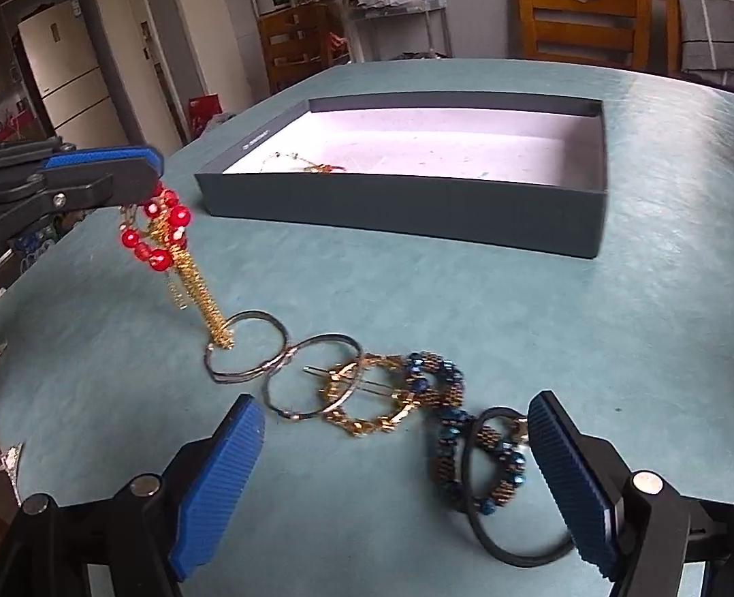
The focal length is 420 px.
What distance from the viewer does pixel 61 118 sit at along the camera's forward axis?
7.873 feet

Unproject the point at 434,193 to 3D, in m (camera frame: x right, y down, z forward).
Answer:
(0.036, -0.057, 0.221)

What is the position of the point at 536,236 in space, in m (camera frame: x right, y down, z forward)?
(0.091, -0.033, 0.211)

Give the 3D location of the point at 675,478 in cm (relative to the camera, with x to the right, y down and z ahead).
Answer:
(11.0, 6.6, 11.0)

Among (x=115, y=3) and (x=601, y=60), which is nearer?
(x=601, y=60)

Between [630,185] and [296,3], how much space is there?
2.595m

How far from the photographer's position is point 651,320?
164 mm

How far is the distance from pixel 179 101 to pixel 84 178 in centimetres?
282.4

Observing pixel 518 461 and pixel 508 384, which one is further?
pixel 508 384

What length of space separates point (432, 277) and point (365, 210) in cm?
6.5

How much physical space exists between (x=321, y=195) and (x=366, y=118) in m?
0.175

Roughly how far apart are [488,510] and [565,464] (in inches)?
2.02

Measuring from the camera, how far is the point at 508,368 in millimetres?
166

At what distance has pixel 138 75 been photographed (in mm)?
2653

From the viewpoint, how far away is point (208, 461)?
3.28 inches

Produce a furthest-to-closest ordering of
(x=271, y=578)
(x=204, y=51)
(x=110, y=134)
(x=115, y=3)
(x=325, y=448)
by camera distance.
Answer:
(x=110, y=134)
(x=115, y=3)
(x=204, y=51)
(x=325, y=448)
(x=271, y=578)

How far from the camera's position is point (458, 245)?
0.235 metres

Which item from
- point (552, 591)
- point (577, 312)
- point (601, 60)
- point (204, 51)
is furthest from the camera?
point (204, 51)

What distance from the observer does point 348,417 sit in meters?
0.163

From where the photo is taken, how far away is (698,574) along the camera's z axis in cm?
8.1

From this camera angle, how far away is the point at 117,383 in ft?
0.683

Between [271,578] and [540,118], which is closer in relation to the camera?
[271,578]

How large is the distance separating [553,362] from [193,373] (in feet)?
0.571
